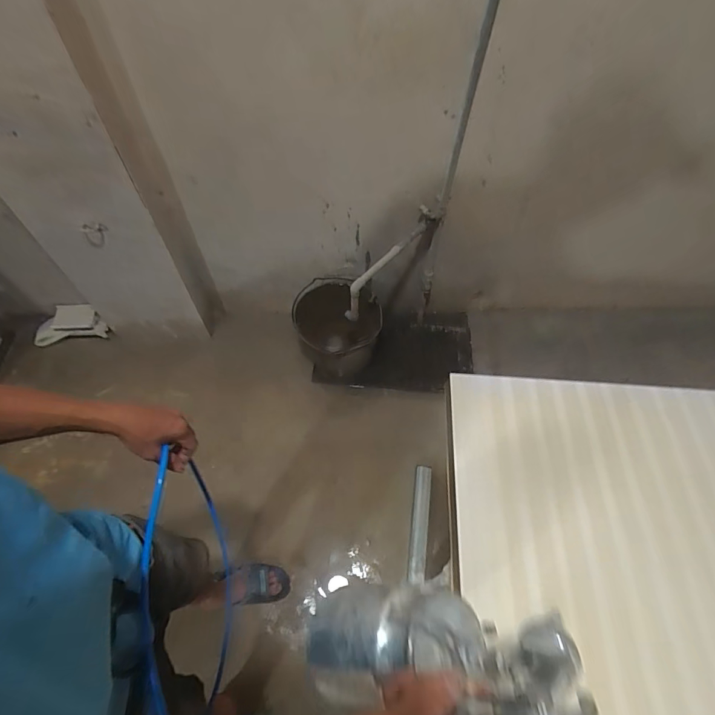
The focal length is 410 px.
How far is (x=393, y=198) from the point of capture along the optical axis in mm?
1290

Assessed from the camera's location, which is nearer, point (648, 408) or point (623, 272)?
point (648, 408)

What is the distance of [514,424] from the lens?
643 millimetres

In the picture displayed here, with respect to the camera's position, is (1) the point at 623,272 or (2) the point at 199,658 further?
(1) the point at 623,272

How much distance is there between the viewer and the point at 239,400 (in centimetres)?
168.1

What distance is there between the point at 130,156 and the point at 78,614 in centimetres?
126.1

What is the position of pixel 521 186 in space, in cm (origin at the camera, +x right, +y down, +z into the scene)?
(55.8, -58.2, 139.1)

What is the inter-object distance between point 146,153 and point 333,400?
1.00 m

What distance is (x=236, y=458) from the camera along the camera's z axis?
1537mm

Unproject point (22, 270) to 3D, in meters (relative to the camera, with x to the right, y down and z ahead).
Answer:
(-1.268, -0.330, 1.542)

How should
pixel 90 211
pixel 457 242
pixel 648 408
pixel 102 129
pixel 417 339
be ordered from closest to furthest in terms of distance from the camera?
1. pixel 648 408
2. pixel 102 129
3. pixel 90 211
4. pixel 457 242
5. pixel 417 339

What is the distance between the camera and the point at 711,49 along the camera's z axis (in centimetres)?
117.9

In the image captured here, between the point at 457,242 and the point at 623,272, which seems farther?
the point at 623,272

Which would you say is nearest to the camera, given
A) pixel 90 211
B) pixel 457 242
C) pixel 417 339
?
pixel 90 211

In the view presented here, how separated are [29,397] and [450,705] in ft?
1.64

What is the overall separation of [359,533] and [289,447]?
42.0 cm

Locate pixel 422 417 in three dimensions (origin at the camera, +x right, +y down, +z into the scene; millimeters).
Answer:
(242, 221, 1516)

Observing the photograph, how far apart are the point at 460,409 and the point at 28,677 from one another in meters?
0.55

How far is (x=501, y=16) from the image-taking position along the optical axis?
956mm

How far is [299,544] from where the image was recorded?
1.28 meters

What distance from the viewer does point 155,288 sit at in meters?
1.40

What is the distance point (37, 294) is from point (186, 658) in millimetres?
1466

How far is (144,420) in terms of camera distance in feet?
1.73
